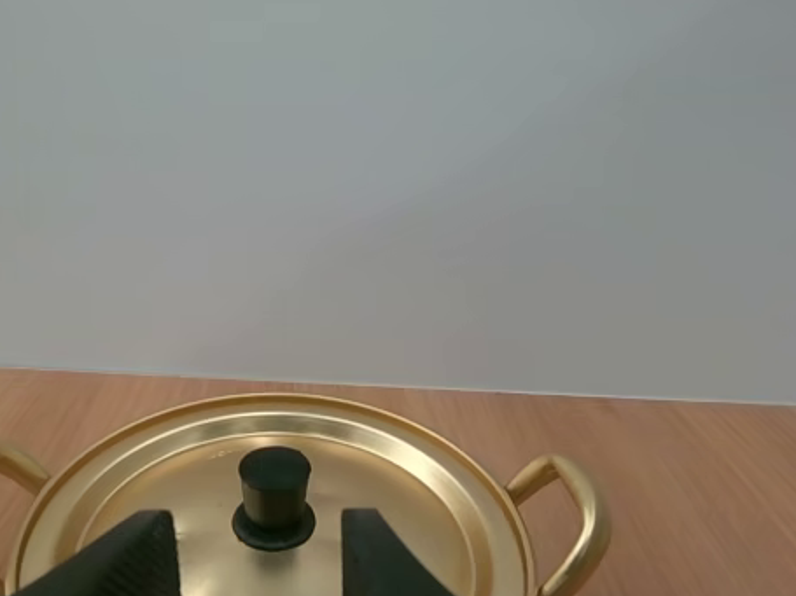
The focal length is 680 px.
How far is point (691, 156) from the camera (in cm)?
37.7
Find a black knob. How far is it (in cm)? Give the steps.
Location: (275, 519)
Endpoints: (273, 446), (273, 549)
Apparent size = 549 - 446 = 103 px
Real size ≈ 3.2 cm
Depth = focal length * real size / apparent size = 680 * 3.2 / 103 = 21.1 cm
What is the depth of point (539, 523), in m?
0.341
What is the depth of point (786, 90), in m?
0.359
